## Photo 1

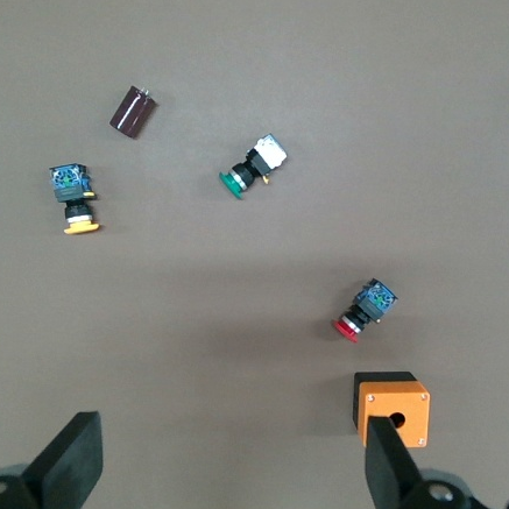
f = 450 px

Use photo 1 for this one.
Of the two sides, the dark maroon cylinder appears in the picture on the left.
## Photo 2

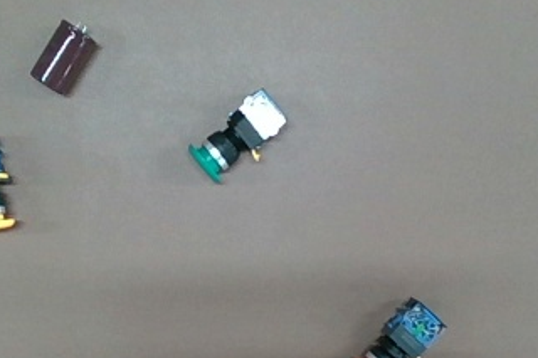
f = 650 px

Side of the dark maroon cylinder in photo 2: left.
